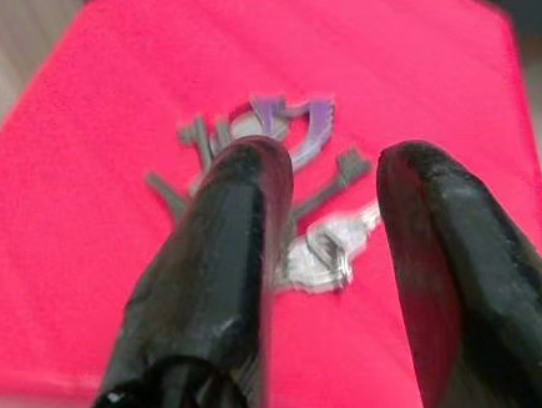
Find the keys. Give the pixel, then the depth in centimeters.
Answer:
[292,130], 24.8 centimeters

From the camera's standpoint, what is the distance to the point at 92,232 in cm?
22.4

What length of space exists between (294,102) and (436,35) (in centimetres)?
10.5

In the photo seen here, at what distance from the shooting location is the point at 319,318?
0.619 ft

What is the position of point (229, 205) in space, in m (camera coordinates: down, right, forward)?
(0.000, -0.005, 0.067)

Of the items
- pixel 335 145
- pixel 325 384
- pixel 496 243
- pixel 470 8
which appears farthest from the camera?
pixel 470 8

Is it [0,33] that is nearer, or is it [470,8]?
[470,8]

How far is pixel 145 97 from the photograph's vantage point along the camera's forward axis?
27.8cm

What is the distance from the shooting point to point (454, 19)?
300mm

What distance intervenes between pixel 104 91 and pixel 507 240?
263mm

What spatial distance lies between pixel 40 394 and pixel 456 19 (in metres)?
0.292

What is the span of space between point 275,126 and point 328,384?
0.126 meters

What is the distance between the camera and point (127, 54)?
0.304m

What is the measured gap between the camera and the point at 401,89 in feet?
0.879

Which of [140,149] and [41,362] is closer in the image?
[41,362]

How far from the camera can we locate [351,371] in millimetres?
177

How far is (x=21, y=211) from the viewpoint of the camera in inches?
9.22

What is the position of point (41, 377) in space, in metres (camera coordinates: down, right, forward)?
(0.062, -0.082, 0.189)
